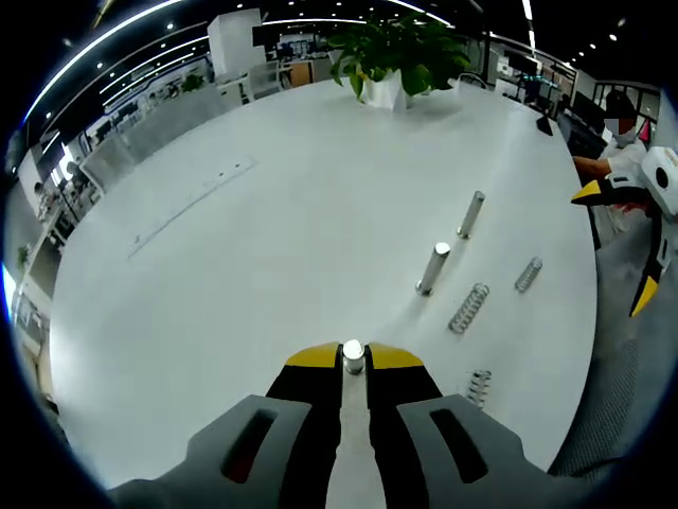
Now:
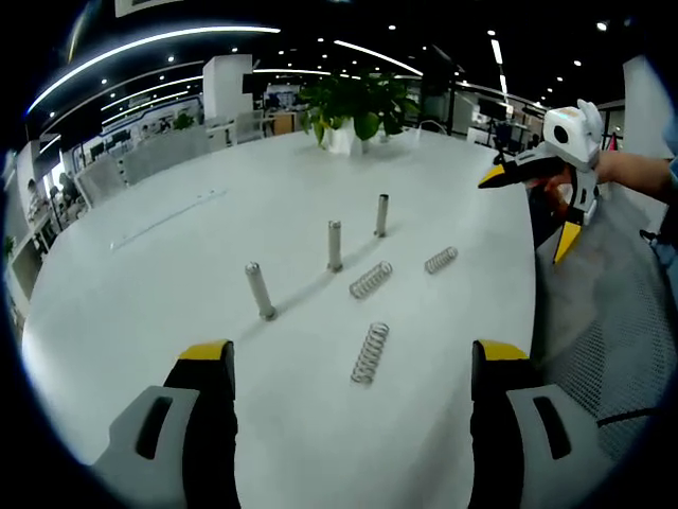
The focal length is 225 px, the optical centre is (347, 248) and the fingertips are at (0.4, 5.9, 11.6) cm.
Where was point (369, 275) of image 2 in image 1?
[467, 305]
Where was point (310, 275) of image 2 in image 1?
[391, 296]
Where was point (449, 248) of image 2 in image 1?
[534, 259]
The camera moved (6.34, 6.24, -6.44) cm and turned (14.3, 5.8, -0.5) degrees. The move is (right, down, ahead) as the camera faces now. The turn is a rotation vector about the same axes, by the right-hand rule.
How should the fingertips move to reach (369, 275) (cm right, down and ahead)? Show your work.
In image 1: (467, 305)
Lens distortion: significant, but it mostly cancels in the depth
Corrected for the turn = (467, 305) rotated by (-14.3, -5.8, 0.5) degrees = (449, 367)
Parallax in y = 367 - 275 = 92 px
Pixels from centre = 367 - 248 = 119 px
Depth = (focal length * move down - pixels from centre * move ahead) / parallax = (225 * 6.24 - 119 * (-6.44)) / 92 = (1404 - (-766.36)) / 92 = 2170.36 / 92 = 23.6 cm
Right of the camera = (x - centre x) * depth / focal length = (369 - 347) * 23.6 / 225 = 2.3 cm
Down from the camera = (y - centre y) * depth / focal length = (275 - 248) * 23.6 / 225 = 2.8 cm
Offset = (right, down, depth) - fingertips = (2.3, 2.8, 23.6) - (0.4, 5.9, 11.6) = (1.9, -3.1, 12.0) cm
Between the fingers? no
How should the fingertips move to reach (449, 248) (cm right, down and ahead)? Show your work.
In image 1: (534, 259)
Lens distortion: significant, but it mostly cancels in the depth
Corrected for the turn = (534, 259) rotated by (-14.3, -5.8, 0.5) degrees = (505, 316)
Parallax in y = 316 - 248 = 68 px
Pixels from centre = 316 - 248 = 68 px
Depth = (focal length * move down - pixels from centre * move ahead) / parallax = (225 * 6.24 - 68 * (-6.44)) / 68 = (1404 - (-437.92)) / 68 = 1841.92 / 68 = 27.1 cm
Right of the camera ~ 13.2 cm
Down from the camera ~ 0.0 cm
Offset = (right, down, depth) - fingertips = (13.2, 0.0, 27.1) - (0.4, 5.9, 11.6) = (12.8, -5.9, 15.5) cm
Between the fingers? no
